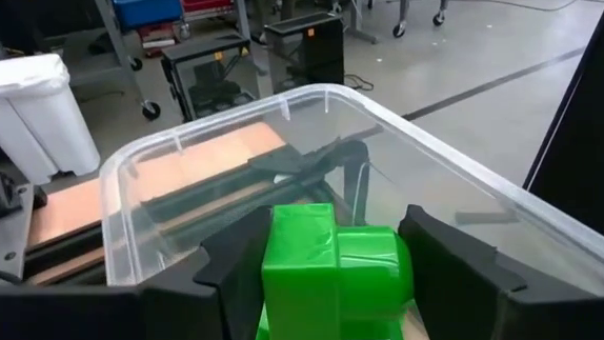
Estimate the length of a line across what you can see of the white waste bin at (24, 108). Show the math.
Actual size ≈ 59.4 cm
Edges: (7, 60), (50, 175)
Apparent size = √((50 - 7)² + (175 - 60)²) = 123 px
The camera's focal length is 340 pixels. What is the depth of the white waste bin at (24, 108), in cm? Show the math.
Depth = focal length × actual size / apparent size = 340 × 59.4 / 123 = 164.2 cm
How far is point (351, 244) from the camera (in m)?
0.09
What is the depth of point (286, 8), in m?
3.26
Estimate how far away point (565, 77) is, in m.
2.51
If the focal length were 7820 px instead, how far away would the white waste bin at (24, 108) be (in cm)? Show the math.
Depth = focal length × actual size / apparent size = 7820 × 59.4 / 123 = 3776.5 cm
